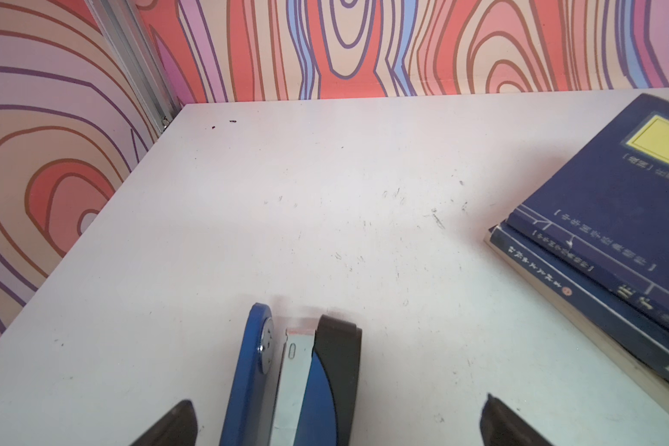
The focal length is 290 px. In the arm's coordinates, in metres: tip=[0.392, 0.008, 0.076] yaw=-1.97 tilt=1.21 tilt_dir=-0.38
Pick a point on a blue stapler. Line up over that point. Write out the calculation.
Blue stapler: at (278, 424)
Spot straight below the gripper: (340, 444)
Error right in the image ~ -0.028 m
Error up in the image ~ 0.008 m
Image right, in the arm's axes = (cos(yaw), sin(yaw)) = (cos(-1.97), sin(-1.97)) = (-0.389, -0.921)
Image up, in the arm's axes = (-sin(yaw), cos(yaw)) = (0.921, -0.389)
Move = error right * image right + error up * image up = -0.028 * (-0.389, -0.921) + 0.008 * (0.921, -0.389) = (0.018, 0.023) m
Target = tip + move = (0.392, 0.008) + (0.018, 0.023) = (0.410, 0.031) m
Distance to move = sqrt(0.018**2 + 0.023**2) = 0.029 m
Already lined up (within 0.02 m)? 0.029 >= 0.02, so no
